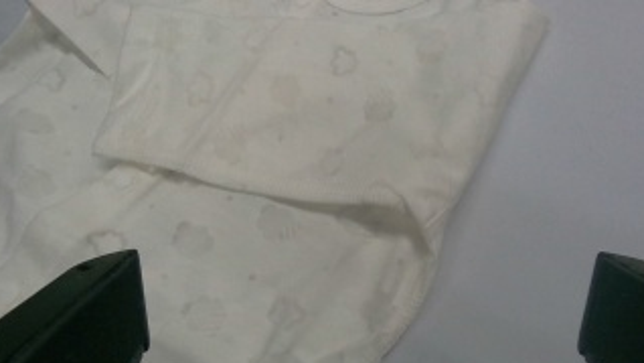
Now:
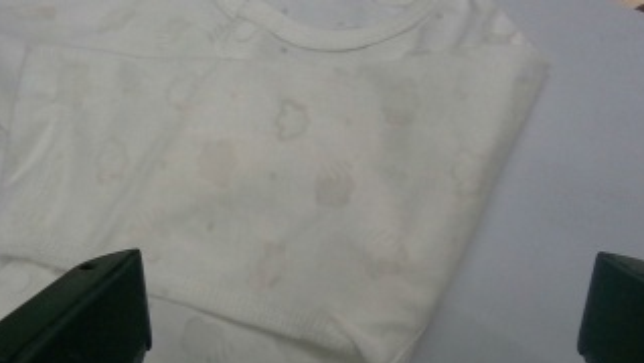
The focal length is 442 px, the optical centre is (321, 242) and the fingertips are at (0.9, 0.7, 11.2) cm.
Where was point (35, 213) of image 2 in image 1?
[139, 127]
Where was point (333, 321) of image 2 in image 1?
[387, 186]
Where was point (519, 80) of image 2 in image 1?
[526, 26]
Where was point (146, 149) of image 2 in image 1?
[228, 80]
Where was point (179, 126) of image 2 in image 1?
[254, 65]
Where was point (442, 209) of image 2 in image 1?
[468, 115]
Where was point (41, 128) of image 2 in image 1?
[142, 66]
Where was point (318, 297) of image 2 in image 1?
[373, 175]
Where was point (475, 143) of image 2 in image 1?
[492, 69]
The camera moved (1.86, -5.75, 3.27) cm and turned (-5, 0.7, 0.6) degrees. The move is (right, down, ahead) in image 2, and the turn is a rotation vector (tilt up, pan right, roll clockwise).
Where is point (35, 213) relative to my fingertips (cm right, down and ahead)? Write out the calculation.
In image 1: (139, 127)
Lens distortion: small
Without the rotation = (139, 127) rotated by (5, -0.7, -0.6) degrees = (126, 86)
Disparity in y = 86 − 213 = -127 px
Pixels from centre = 86 − 242 = -156 px
Depth = (focal length × move down − pixels from centre × move ahead) / disparity = (442 × (-5.75) − (-156) × 3.27) / (-127) = (-2541.5 − (-510.12)) / (-127) = -2031.38 / (-127) = 16.0 cm
Right of the camera = (x − centre x) × depth / focal length = (35 − 321) × 16.0 / 442 = -10.4 cm
Down from the camera = (y − centre y) × depth / focal length = (213 − 242) × 16.0 / 442 = -1.0 cm
From the fingertips = (right, down, depth) − fingertips = (-10.4, -1.0, 16.0) − (0.9, 0.7, 11.2) = (-11.3, -1.7, 4.8) cm
Would closing now pinch that exact spot? no
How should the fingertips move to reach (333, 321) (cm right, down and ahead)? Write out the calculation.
In image 1: (387, 186)
Lens distortion: small
Without the rotation = (387, 186) rotated by (5, -0.7, -0.6) degrees = (382, 146)
Disparity in y = 146 − 321 = -175 px
Pixels from centre = 146 − 242 = -96 px
Depth = (focal length × move down − pixels from centre × move ahead) / disparity = (442 × (-5.75) − (-96) × 3.27) / (-175) = (-2541.5 − (-313.92)) / (-175) = -2227.58 / (-175) = 12.7 cm
Right of the camera = (x − centre x) × depth / focal length = (333 − 321) × 12.7 / 442 = 0.3 cm
Down from the camera = (y − centre y) × depth / focal length = (321 − 242) × 12.7 / 442 = 2.3 cm
From the fingertips = (right, down, depth) − fingertips = (0.3, 2.3, 12.7) − (0.9, 0.7, 11.2) = (-0.6, 1.6, 1.5) cm
Would closing now pinch that exact spot? no
